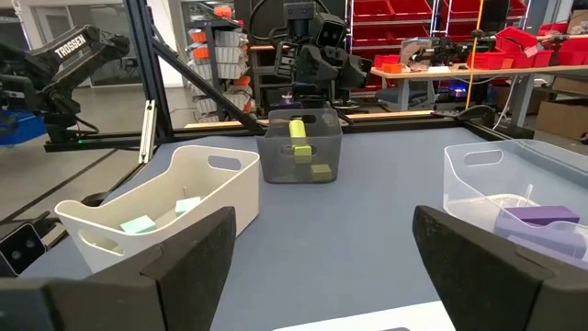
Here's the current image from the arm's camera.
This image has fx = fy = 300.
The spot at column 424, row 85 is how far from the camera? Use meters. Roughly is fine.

3.01 meters

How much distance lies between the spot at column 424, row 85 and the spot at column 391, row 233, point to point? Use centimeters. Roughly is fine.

304 centimeters

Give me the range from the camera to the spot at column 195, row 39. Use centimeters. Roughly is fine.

229 centimeters

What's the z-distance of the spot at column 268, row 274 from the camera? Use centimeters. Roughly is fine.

31 centimeters

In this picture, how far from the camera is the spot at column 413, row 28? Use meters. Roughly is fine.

3.61 meters

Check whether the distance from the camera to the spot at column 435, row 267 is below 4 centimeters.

No

